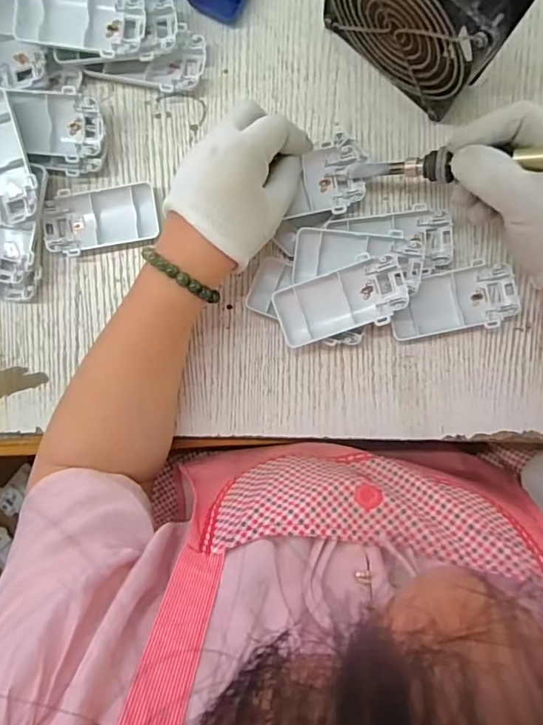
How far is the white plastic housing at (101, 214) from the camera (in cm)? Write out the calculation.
Opposite edges: (43, 228), (158, 212)
Real size ≈ 9.6 cm
Size in pixels = √((158 - 43)² + (228 - 212)²) = 116 px
Focal length ≈ 520 px
Distance = focal length · real size / size in pixels = 520 · 9.6 / 116 = 43.0 cm
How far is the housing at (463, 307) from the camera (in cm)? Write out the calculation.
Opposite edges: (391, 317), (520, 299)
Real size ≈ 10.1 cm
Size in pixels = √((520 - 391)² + (317 - 299)²) = 130 px
Distance = focal length · real size / size in pixels = 520 · 10.1 / 130 = 40.4 cm
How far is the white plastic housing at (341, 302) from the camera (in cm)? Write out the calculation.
Opposite edges: (278, 323), (406, 281)
Real size ≈ 10.0 cm
Size in pixels = √((406 - 278)² + (323 - 281)²) = 135 px
Distance = focal length · real size / size in pixels = 520 · 10.0 / 135 = 38.5 cm
